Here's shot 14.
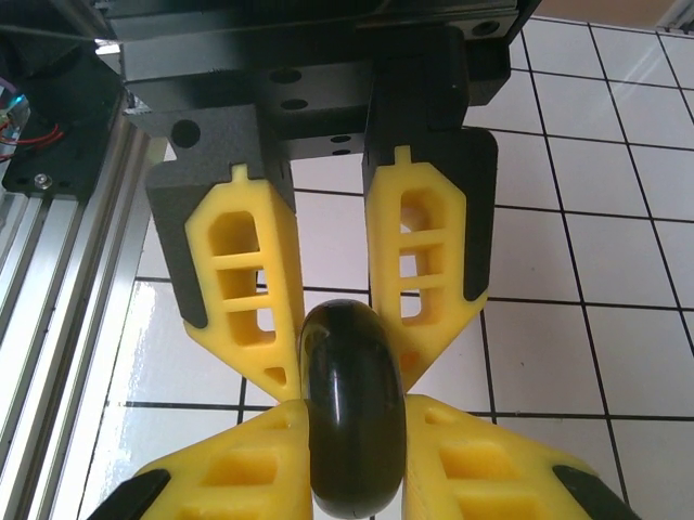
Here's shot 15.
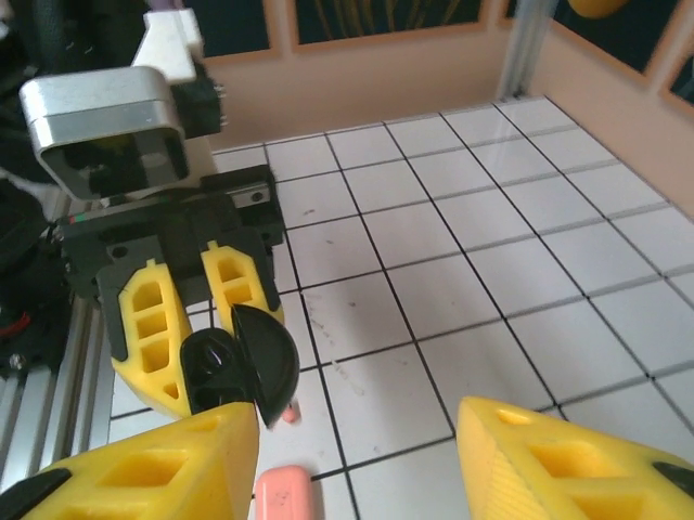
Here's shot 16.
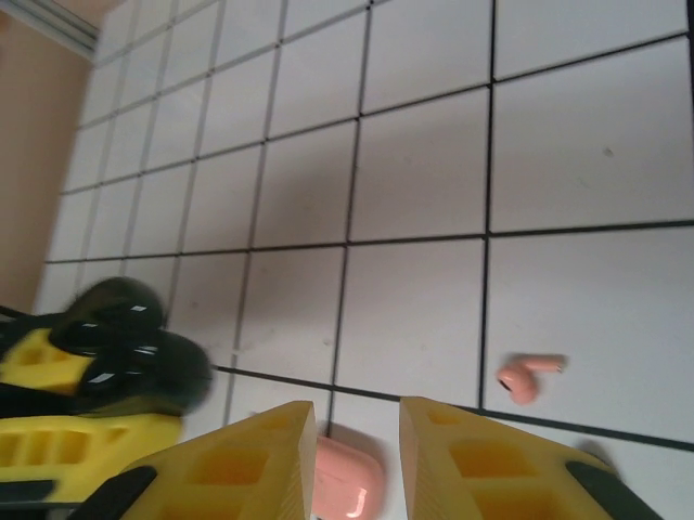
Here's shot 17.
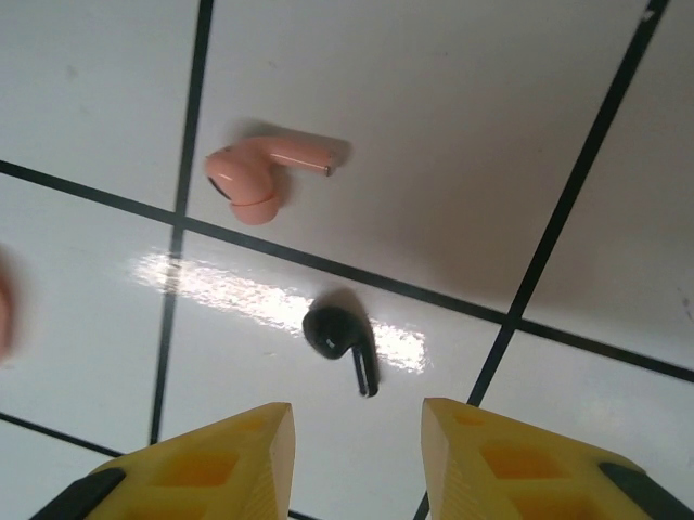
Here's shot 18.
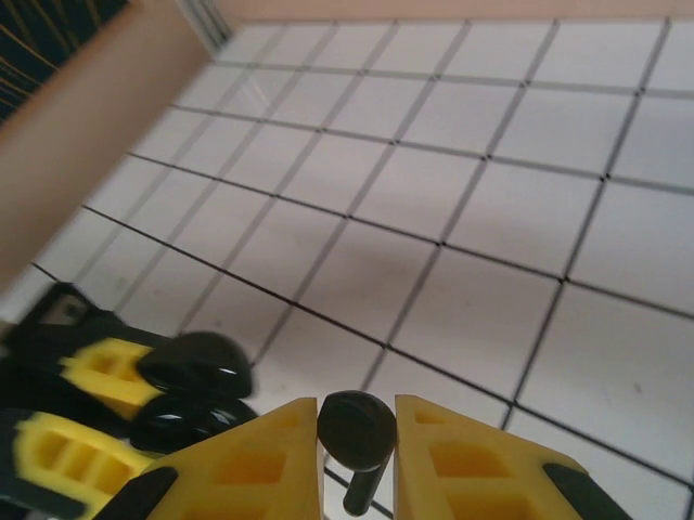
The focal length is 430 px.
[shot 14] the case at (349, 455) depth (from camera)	3.1 inches
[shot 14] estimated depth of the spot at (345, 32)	3.4 inches
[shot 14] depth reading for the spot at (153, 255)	14.3 inches
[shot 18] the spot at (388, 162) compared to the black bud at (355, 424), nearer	The black bud at (355, 424)
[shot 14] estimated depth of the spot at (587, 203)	17.5 inches
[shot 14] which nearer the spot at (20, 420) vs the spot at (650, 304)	The spot at (20, 420)
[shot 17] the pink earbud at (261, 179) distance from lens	4.2 inches
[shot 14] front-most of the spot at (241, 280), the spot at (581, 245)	The spot at (241, 280)
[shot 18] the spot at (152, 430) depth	5.5 inches
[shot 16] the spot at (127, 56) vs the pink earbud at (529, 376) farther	The spot at (127, 56)
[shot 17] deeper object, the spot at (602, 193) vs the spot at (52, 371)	The spot at (52, 371)
